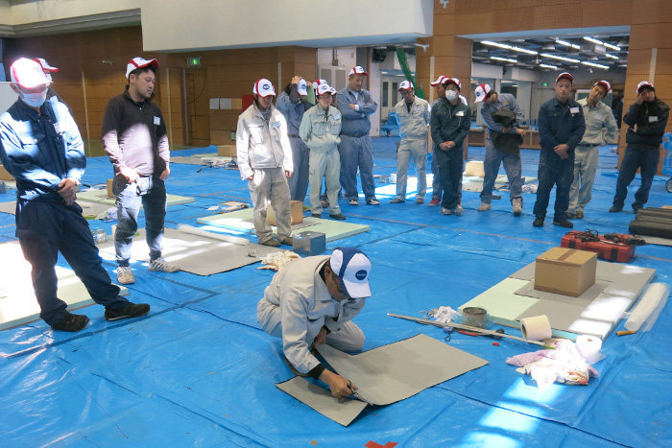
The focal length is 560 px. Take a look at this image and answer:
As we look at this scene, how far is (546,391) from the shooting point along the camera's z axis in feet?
9.45

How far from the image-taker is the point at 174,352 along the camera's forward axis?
336 centimetres

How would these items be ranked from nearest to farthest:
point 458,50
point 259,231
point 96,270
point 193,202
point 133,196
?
1. point 96,270
2. point 133,196
3. point 259,231
4. point 193,202
5. point 458,50

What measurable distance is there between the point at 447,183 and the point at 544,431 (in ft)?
15.7

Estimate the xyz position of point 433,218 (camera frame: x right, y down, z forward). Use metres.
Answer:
(1.23, -0.07, 7.03)

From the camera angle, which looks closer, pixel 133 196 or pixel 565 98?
pixel 133 196

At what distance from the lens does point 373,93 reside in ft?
64.4

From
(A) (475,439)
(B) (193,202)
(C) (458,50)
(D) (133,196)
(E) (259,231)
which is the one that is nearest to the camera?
(A) (475,439)

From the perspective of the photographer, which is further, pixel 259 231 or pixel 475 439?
pixel 259 231

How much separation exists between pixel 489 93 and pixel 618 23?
207 inches

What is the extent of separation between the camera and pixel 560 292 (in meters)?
4.20

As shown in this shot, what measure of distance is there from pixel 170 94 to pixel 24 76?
563 inches

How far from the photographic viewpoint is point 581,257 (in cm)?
428

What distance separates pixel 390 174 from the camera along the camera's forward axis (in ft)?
35.8

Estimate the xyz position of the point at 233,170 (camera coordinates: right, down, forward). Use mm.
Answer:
(-2136, -1123, 11664)

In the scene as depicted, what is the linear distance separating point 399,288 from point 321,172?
2.84 metres

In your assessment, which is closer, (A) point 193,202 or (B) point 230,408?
(B) point 230,408

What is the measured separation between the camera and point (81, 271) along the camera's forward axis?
11.9ft

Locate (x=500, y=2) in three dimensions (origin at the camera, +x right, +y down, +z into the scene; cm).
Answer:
(343, -461, 1162)

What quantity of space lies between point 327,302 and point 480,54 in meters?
21.1

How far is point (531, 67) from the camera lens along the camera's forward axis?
95.6 ft

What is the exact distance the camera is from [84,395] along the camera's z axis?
287cm

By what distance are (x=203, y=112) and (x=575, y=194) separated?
1225 cm
